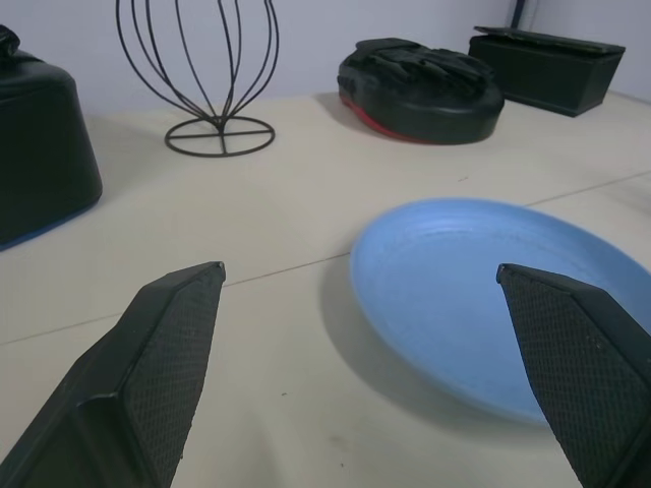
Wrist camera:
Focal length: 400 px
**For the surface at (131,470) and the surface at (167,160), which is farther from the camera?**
The surface at (167,160) is further away.

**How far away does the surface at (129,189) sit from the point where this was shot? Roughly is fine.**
The depth is 0.37 m.

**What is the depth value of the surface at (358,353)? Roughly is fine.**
Its depth is about 0.22 m.

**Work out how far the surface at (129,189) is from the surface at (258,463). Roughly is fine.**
~0.29 m

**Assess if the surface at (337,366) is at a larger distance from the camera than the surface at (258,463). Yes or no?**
Yes.

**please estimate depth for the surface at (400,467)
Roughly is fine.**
0.17 m or so.

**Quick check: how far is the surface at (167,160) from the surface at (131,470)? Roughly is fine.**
approx 0.40 m

